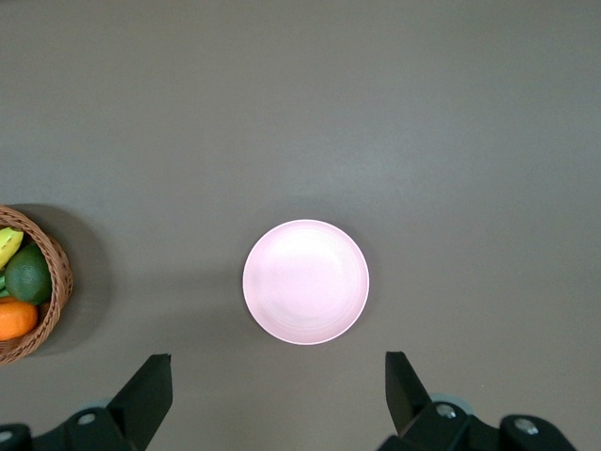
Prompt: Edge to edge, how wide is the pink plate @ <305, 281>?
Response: 0.196 m

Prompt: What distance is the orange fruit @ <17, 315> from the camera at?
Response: 0.530 m from the camera.

